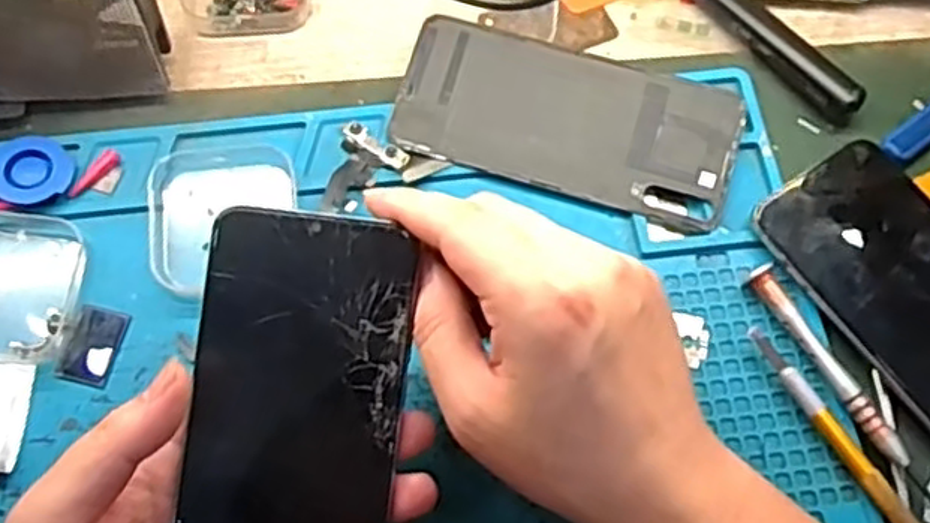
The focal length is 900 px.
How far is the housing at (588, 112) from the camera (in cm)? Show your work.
Edge pixels: (402, 78), (733, 166)
Actual size: about 15.6 cm
Size in the image = sqrt((733 - 402)^2 + (166 - 78)^2) = 342 px
Depth = focal length * actual size / size in the image = 900 * 15.6 / 342 = 41.1 cm
